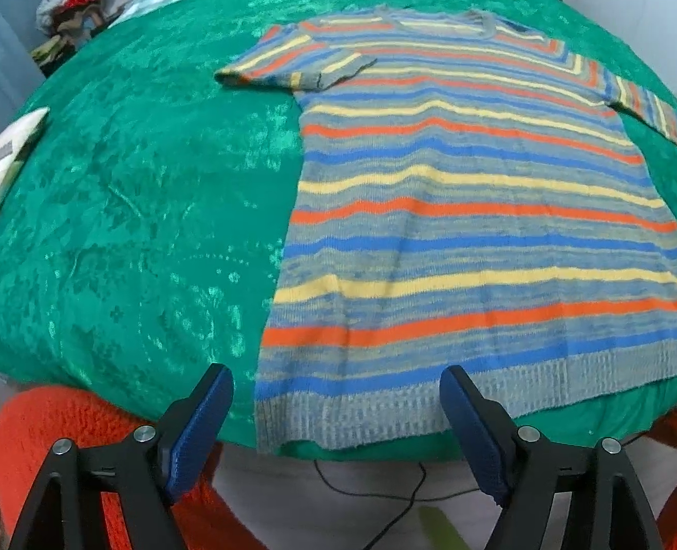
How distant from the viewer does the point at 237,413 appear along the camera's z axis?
165 millimetres

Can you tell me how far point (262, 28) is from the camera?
0.369 m

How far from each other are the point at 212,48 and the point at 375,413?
0.500 metres

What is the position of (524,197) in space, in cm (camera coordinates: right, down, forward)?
(13.3, -5.6, 19.6)

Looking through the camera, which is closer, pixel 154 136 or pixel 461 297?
pixel 461 297

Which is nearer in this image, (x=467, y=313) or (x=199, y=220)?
(x=467, y=313)

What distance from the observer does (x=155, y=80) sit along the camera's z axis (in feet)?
1.120

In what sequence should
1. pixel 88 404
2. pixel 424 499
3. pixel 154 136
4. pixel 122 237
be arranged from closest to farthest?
pixel 88 404 < pixel 122 237 < pixel 154 136 < pixel 424 499

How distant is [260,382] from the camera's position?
0.500 feet

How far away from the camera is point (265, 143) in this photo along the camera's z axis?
0.240m

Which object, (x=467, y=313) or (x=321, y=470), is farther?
(x=321, y=470)

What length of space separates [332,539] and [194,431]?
0.664 metres

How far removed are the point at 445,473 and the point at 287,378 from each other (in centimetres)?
57.6

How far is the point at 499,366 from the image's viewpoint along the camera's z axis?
0.505 feet

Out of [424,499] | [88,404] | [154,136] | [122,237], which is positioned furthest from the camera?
[424,499]

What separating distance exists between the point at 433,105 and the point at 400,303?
7.14 inches

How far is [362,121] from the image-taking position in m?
0.235

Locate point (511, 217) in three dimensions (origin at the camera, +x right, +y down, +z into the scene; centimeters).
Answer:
(11.7, -4.0, 19.1)

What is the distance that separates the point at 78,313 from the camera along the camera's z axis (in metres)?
0.183

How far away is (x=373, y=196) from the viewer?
200 mm

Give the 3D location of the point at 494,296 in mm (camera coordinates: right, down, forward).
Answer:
(91, 12, 170)

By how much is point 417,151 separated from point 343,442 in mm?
195

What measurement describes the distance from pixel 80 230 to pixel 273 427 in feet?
0.839
